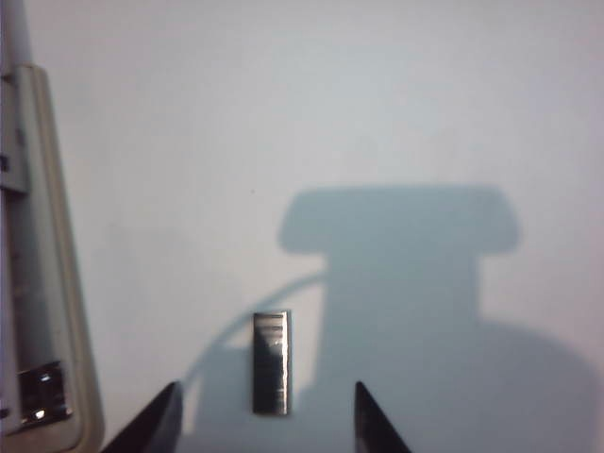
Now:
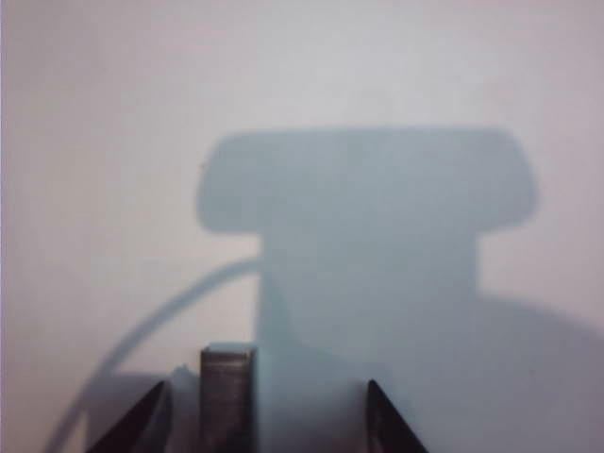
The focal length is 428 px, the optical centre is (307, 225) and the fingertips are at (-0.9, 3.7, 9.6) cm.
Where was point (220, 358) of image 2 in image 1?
[266, 317]
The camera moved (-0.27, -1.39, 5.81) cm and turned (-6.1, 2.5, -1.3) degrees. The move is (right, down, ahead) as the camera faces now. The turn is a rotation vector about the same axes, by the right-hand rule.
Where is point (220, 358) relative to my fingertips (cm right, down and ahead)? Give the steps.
Same point in image 1: (266, 317)
Lens distortion: small
Without the rotation = (266, 317) rotated by (6.1, -2.5, 1.3) degrees = (246, 269)
Shift in y = 269 - 358 = -89 px
Pixels from centre = 269 - 225 = 44 px
Depth = (focal length × move down - pixels from centre × move ahead) / shift = (428 × (-1.39) - 44 × 5.81) / (-89) = (-594.92 - 255.64) / (-89) = -850.56 / (-89) = 9.6 cm
Right of the camera = (x - centre x) × depth / focal length = (220 - 307) × 9.6 / 428 = -2.0 cm
Down from the camera = (y - centre y) × depth / focal length = (358 - 225) × 9.6 / 428 = 3.0 cm
From the fingertips = (right, down, depth) - fingertips = (-2.0, 3.0, 9.6) - (-0.9, 3.7, 9.6) = (-1.1, -0.7, 0.0) cm
Would closing now pinch that exact spot? yes
